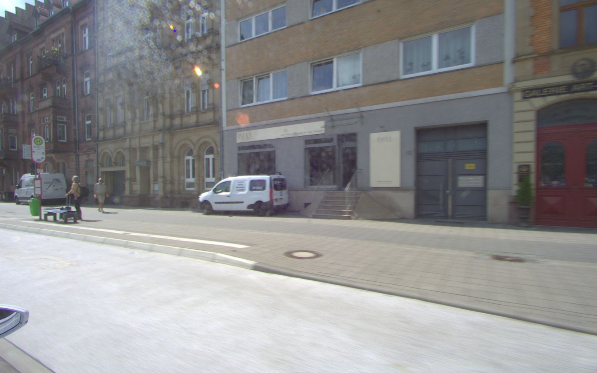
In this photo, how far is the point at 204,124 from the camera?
17931 millimetres

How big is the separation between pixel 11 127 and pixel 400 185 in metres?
39.1

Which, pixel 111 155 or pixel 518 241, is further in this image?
pixel 111 155

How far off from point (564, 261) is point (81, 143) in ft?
103

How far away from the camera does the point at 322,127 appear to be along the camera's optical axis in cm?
1424

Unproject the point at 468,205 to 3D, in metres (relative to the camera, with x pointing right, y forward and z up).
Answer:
(6.51, 11.74, -0.49)

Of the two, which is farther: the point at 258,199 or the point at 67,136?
the point at 67,136

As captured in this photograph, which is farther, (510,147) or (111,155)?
(111,155)

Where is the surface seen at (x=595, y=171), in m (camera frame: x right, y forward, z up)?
(9.24, 9.51, 0.62)

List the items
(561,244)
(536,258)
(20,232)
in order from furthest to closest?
1. (20,232)
2. (561,244)
3. (536,258)

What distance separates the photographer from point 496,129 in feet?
35.3

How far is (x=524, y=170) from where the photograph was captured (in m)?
10.1

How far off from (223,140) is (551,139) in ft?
48.2

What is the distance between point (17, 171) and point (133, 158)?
852 inches

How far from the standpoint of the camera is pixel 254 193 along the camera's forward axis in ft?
44.6

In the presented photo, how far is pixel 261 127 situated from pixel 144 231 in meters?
8.78

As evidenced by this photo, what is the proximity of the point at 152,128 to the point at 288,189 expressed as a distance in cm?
1147

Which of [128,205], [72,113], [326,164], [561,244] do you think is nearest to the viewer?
[561,244]

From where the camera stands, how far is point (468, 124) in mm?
11649

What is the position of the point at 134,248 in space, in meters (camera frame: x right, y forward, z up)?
(-3.85, 7.15, -1.27)

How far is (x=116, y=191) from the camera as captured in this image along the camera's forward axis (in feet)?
83.5

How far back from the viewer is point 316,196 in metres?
12.5

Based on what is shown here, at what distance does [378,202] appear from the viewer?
504 inches
